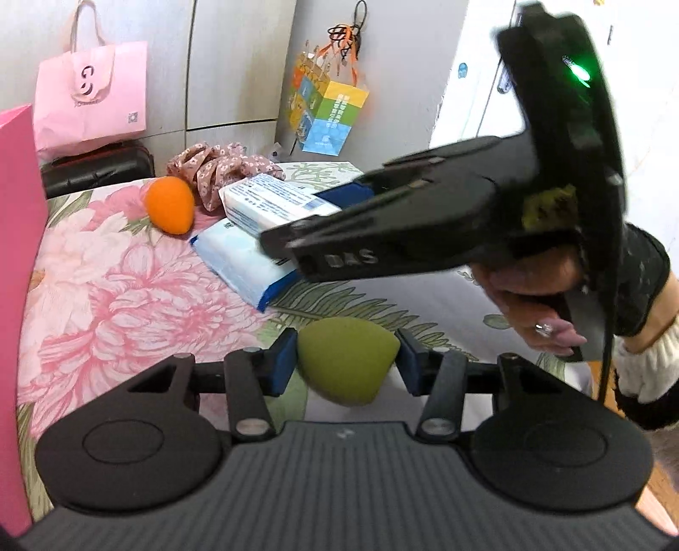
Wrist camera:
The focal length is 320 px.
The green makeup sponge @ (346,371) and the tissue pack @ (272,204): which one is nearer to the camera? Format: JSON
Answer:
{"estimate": "green makeup sponge"}
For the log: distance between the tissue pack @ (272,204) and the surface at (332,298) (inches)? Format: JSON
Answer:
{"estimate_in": 2.9}
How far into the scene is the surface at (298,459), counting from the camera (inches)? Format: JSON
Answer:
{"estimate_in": 1.9}
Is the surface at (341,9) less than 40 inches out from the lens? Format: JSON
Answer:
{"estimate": true}
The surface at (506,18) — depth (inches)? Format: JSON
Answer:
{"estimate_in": 18.3}
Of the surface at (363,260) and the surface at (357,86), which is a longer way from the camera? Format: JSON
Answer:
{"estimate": "surface at (357,86)"}
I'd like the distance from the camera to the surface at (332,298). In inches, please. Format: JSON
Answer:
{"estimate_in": 8.0}
